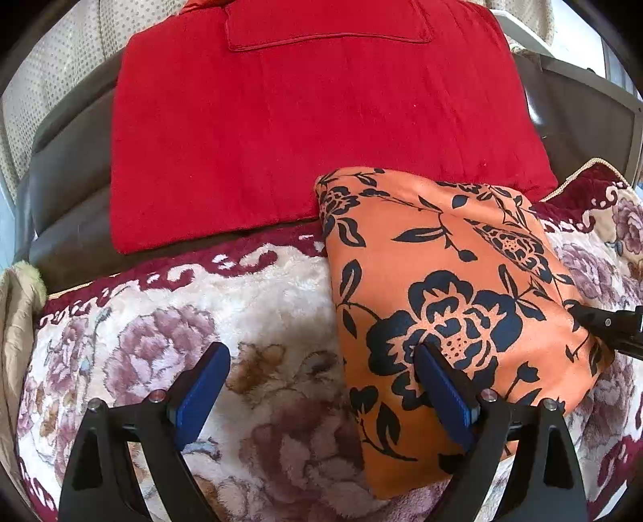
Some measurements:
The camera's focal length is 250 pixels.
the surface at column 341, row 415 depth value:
136 millimeters
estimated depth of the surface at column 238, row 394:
157 millimeters
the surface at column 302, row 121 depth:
302 millimeters
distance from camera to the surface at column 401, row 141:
306 millimeters
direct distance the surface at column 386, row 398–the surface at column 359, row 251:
90 millimeters
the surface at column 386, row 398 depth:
100 millimeters
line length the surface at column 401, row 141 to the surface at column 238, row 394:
365 millimeters
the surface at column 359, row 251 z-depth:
154 millimeters
